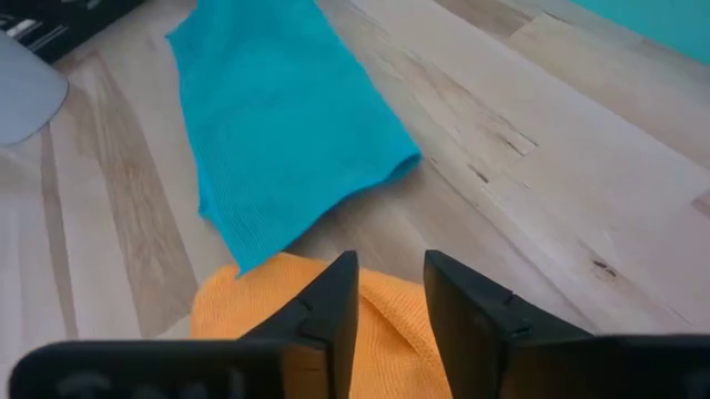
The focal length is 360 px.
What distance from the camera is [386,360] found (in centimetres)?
17.0

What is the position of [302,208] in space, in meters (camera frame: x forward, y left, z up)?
(0.223, 0.034, -0.005)

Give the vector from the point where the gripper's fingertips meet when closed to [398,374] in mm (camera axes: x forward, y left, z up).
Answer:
(56, -9, -61)

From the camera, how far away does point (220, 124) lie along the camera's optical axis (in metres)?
0.28

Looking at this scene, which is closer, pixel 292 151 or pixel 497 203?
pixel 497 203

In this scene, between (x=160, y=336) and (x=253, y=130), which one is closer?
(x=160, y=336)

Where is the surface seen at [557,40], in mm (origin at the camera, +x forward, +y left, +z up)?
(240, -135, 108)

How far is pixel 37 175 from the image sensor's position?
1.106ft

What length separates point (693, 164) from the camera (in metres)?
0.18

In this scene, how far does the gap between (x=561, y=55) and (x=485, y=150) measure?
3.39 inches

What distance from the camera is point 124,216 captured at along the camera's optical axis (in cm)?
27.9

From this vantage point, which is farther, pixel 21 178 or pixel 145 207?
pixel 21 178

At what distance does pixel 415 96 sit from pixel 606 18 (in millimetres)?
134

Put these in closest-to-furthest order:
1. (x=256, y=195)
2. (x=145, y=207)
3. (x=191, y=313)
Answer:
1. (x=191, y=313)
2. (x=256, y=195)
3. (x=145, y=207)

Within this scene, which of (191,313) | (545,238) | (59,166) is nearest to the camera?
(545,238)

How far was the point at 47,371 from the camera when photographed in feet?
0.12

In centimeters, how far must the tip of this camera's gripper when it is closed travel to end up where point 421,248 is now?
9.6

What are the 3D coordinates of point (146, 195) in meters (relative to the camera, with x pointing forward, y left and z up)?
(0.283, 0.167, 0.005)

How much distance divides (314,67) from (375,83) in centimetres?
5.1

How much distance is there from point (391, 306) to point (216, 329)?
10.2cm

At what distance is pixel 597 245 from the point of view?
0.582ft

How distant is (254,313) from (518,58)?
0.23m

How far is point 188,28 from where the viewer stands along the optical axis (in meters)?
0.36

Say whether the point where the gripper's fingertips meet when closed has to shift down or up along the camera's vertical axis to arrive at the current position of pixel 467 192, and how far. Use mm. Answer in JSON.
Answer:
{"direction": "up", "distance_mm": 24}

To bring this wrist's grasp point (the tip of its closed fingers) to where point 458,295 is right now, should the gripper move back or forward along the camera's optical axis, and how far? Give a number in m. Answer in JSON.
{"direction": "back", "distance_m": 0.034}

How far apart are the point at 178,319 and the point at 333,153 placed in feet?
0.47

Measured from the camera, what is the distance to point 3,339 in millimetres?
257
